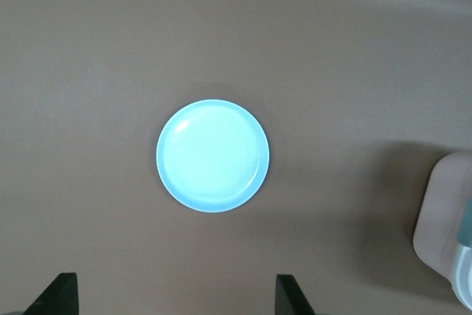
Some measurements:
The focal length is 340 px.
the light blue plate breadth: 18.6 centimetres.
sensor-to-light blue plate distance: 56.5 centimetres.
